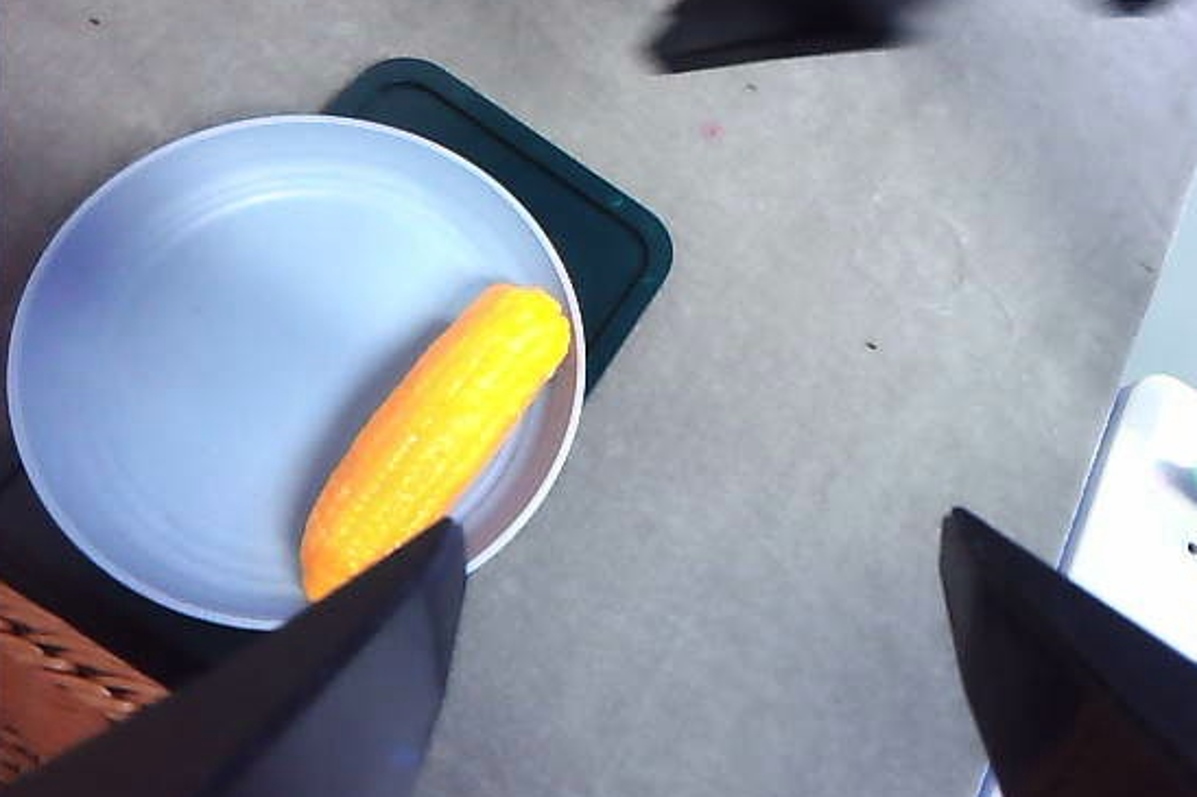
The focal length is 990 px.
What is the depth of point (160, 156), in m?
0.385
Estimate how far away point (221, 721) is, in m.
0.078
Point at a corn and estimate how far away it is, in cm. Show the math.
Location: (440, 426)
Edge pixels: (306, 589), (549, 295)
Apparent size = sqrt((549 - 306)^2 + (589 - 295)^2) = 381 px
Actual size: about 13.8 cm
Distance = focal length * actual size / apparent size = 990 * 13.8 / 381 = 35.9 cm
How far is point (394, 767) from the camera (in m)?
0.101
